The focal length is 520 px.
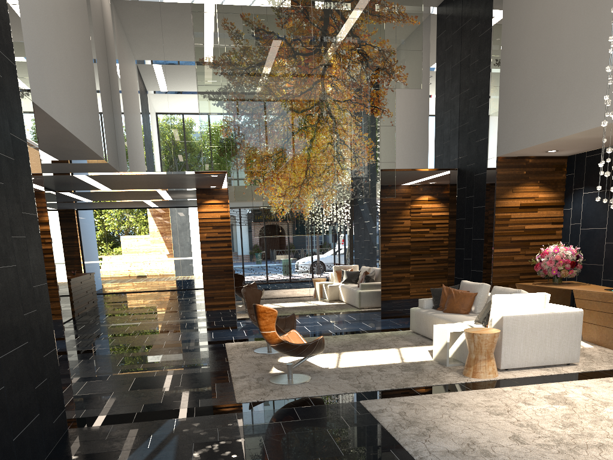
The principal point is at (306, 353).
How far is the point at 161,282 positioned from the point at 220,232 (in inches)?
262

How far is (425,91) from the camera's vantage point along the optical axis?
30.8 feet

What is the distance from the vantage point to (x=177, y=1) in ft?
27.4

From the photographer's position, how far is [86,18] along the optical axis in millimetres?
6890

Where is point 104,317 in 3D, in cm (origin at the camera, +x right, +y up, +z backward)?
(-462, 83, -1180)

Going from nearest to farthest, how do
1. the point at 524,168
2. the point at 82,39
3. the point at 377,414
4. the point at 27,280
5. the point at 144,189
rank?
1. the point at 27,280
2. the point at 377,414
3. the point at 82,39
4. the point at 524,168
5. the point at 144,189

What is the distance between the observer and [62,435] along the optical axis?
4.47 metres

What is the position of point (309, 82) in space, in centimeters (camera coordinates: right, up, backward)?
(4, 426, -812)

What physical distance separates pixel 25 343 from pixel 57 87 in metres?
2.97

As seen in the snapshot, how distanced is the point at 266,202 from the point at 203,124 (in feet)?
4.86

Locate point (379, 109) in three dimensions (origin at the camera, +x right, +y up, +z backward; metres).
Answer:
(1.19, 3.97, -8.41)

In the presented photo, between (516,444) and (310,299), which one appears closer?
(516,444)

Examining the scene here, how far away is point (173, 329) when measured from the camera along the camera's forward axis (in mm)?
9809

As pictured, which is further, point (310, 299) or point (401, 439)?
point (310, 299)

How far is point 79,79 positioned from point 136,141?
2510 millimetres

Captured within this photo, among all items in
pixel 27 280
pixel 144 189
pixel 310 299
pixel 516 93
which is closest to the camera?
pixel 27 280

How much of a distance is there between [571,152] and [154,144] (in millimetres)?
6861

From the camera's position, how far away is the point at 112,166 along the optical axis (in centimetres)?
808

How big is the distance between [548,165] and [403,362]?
4.77 meters

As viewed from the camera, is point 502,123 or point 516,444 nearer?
point 516,444

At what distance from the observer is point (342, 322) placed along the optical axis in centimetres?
994

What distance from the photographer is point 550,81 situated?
23.2ft

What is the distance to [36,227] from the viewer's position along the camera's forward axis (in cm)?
419
